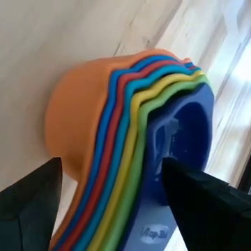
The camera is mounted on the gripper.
Tell me the distance from the camera to the stacked handles @ <152, 216>. Use inches. Answer: 3.9 inches
Figure out whether the stacked handles @ <152, 216> lies left or right of the hand. Answer: right
